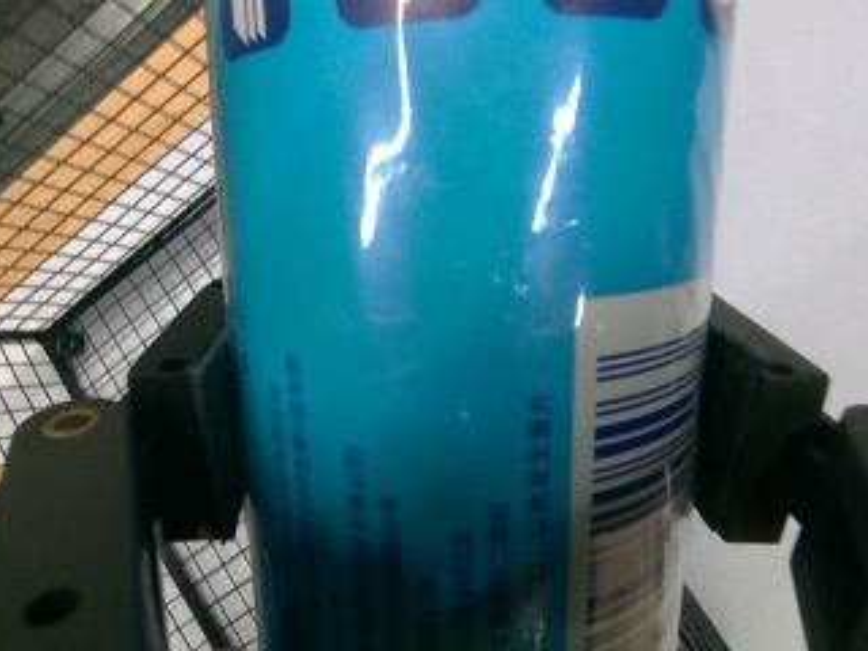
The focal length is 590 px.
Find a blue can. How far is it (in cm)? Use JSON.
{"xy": [470, 142], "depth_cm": 6.0}
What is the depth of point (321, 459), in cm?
7.0
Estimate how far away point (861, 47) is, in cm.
24.0
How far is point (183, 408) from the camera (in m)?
0.07
